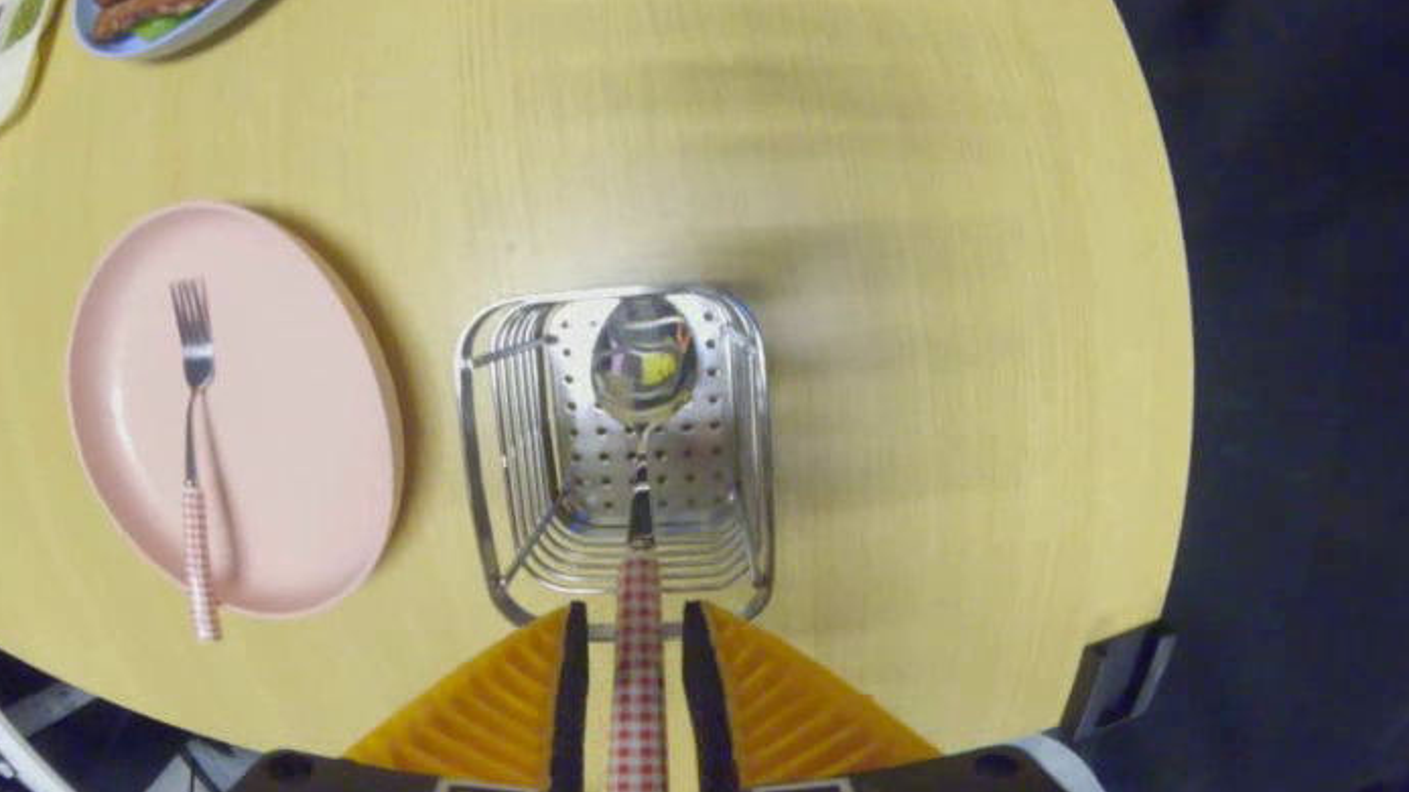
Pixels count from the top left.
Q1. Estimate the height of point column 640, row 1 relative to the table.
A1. approx. 0.0 centimetres

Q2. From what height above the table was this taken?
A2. approx. 26.0 centimetres

